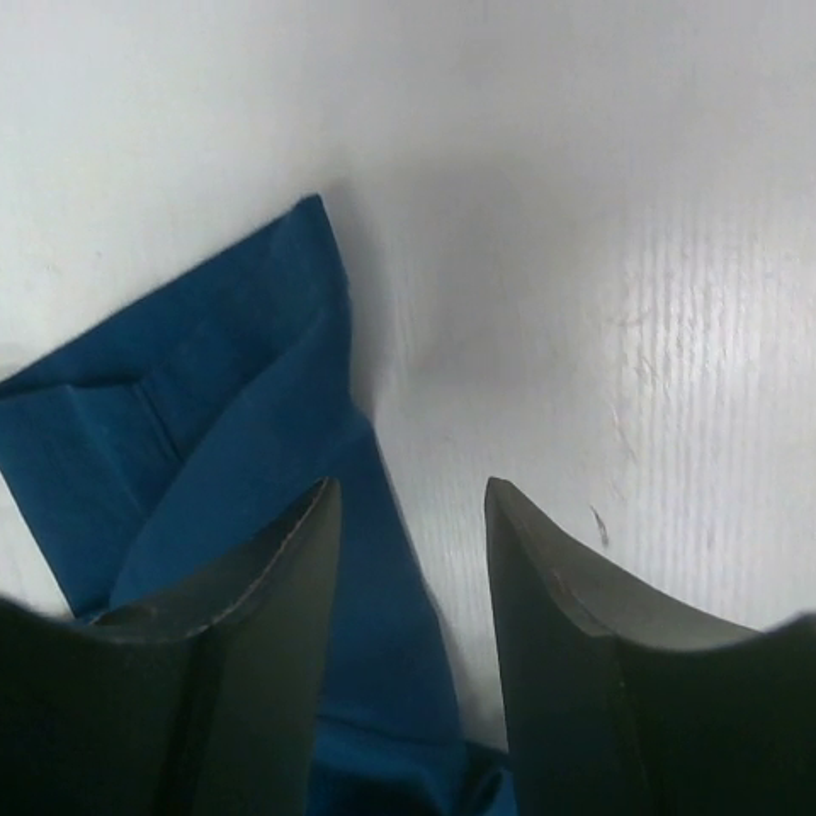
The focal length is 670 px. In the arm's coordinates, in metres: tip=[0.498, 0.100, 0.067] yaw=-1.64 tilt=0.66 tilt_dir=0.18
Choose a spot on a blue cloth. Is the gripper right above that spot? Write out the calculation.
Blue cloth: at (164, 434)
Going straight down, the gripper lands at: (442, 433)
Offset right in the image ≈ -0.089 m
Offset up in the image ≈ -0.003 m
Image right, in the arm's axes = (cos(yaw), sin(yaw)) = (cos(-1.64), sin(-1.64)) = (-0.069, -0.998)
Image up, in the arm's axes = (-sin(yaw), cos(yaw)) = (0.998, -0.069)
Move = offset right × image right + offset up × image up = -0.089 × (-0.069, -0.998) + (-0.003) × (0.998, -0.069) = (0.003, 0.089) m
New position = tip + move = (0.498, 0.100) + (0.003, 0.089) = (0.501, 0.189) m
Length of the move = √(0.003² + 0.089²) = 0.089 m
Lined up (within 0.02 m)? 0.089 ≥ 0.02, so no
